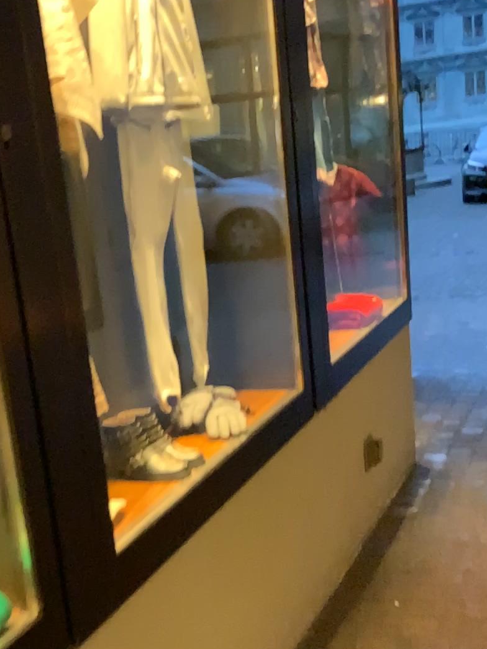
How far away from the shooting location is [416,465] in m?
4.03

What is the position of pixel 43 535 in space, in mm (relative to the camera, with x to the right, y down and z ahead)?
(-307, 325, 1497)

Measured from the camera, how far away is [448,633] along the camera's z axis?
2634mm

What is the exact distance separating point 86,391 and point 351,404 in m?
1.68

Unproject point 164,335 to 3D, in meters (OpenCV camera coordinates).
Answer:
(-0.20, 0.03, 2.47)

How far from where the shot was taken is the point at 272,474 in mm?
2438

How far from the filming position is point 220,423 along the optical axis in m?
2.33

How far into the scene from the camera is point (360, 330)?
10.5ft

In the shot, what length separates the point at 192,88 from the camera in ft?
8.17

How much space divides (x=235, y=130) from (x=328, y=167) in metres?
1.24

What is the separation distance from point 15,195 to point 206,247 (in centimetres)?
120

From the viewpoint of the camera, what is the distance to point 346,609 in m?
2.85

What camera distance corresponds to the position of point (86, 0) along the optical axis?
6.85 ft

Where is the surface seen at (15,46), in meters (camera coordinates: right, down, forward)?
(-0.33, -0.40, 1.44)

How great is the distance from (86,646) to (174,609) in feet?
1.17

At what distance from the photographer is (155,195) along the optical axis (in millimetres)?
2401
